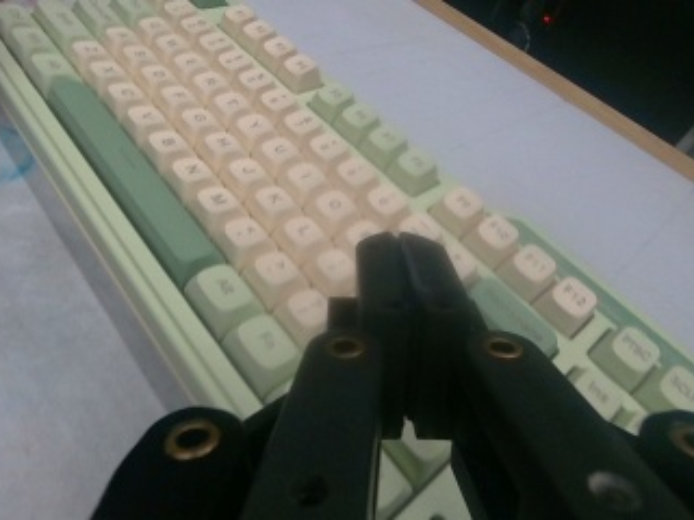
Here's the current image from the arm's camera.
Next, the distance between point [194, 304] and point [593, 224]. [centimetres] Just the number.
23.5
At what distance from the camera does point [204, 302] appear? [centimetres] Just the number.
14.8
Depth estimate for point [122, 68], please. [centimetres] Just the number.
22.2
What's the camera depth reading for point [174, 326]? [centimetres] Just the number.
14.8
Which is the more distant of point [194, 304] and point [103, 174]?
point [103, 174]
What's the depth to point [593, 224]? [centimetres] Just the number.
27.6
How far does point [174, 326] sit from point [204, 302]? [centimetres] Just the number.
1.2
What's the distance from my viewpoint to point [241, 48]? [centimetres] Just the number.
25.3
